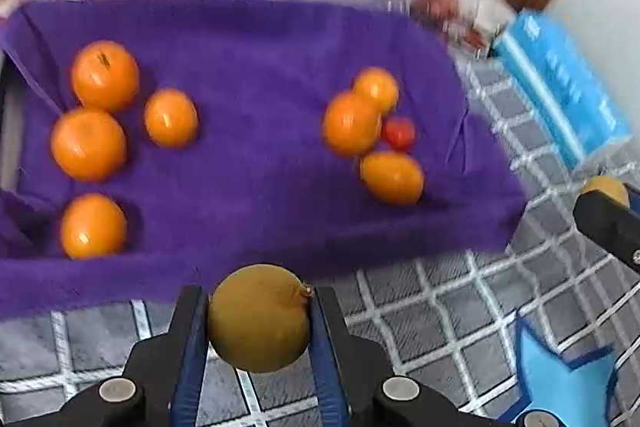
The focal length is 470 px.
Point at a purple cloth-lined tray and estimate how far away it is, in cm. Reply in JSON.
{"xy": [233, 200], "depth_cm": 27.3}
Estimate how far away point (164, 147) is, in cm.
28.1
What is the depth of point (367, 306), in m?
0.258
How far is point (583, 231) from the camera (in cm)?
15.4
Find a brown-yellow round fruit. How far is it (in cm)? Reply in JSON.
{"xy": [260, 318], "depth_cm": 11.2}
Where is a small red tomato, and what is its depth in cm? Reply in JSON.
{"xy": [399, 130], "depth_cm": 31.5}
